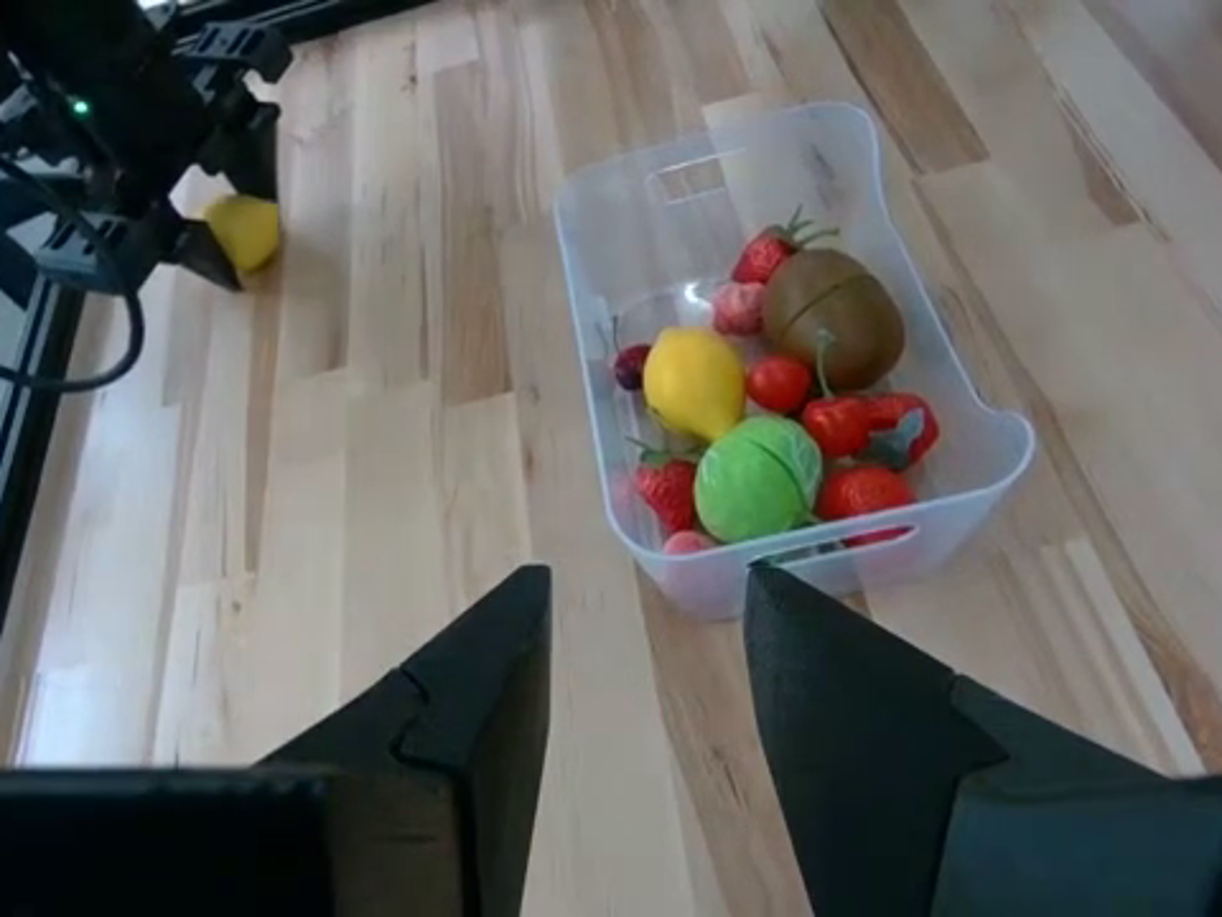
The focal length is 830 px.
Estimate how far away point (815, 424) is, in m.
0.32
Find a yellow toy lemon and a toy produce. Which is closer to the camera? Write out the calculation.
Yellow toy lemon: at (693, 365), depth ≈ 34.5 cm
Toy produce: at (762, 462), depth ≈ 30.4 cm
Comparison: 30.4 < 34.5
Closer to the camera: toy produce
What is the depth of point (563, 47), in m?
0.54
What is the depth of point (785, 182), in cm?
38.6
